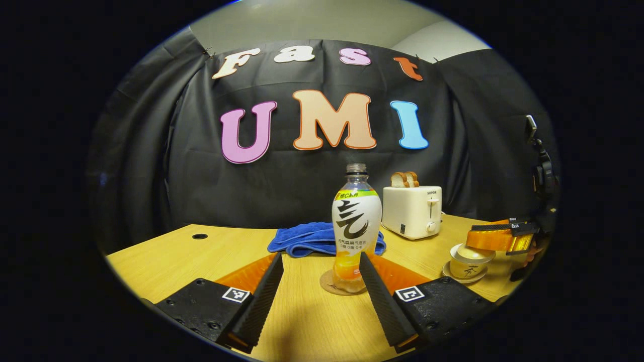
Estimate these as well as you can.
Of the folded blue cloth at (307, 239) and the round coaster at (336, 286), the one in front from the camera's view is the round coaster.
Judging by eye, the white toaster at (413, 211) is 0.402 m from the camera.
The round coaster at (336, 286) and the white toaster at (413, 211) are 0.321 m apart.
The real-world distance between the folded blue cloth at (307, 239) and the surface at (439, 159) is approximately 0.788 m.
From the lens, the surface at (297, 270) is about 0.284 m away.
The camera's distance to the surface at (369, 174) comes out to 0.707 m.
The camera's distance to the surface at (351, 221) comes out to 0.178 m.
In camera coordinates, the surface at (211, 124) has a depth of 0.632 m.
